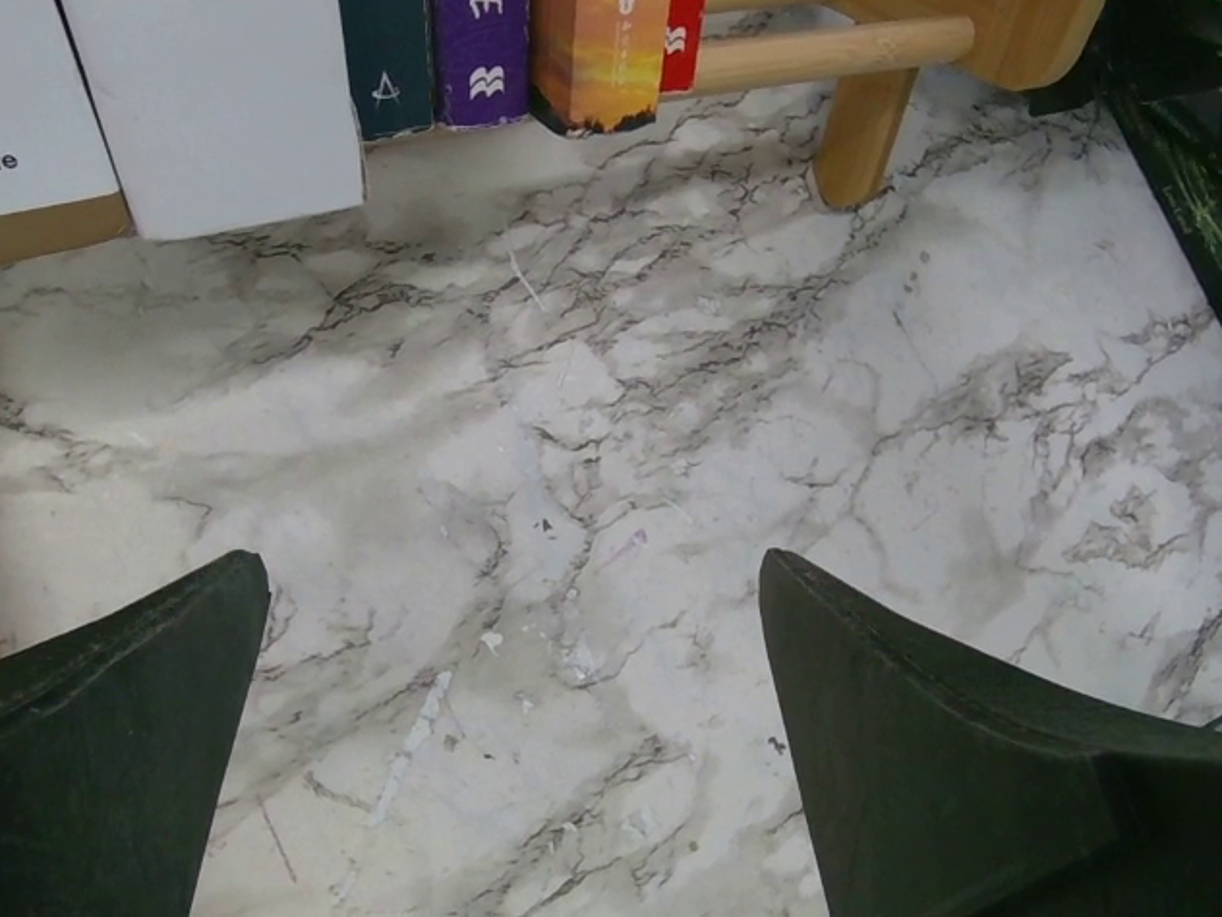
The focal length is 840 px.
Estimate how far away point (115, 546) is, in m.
0.264
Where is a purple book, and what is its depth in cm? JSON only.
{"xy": [494, 47], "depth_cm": 18.1}
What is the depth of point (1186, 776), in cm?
5.1
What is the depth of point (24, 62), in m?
0.125
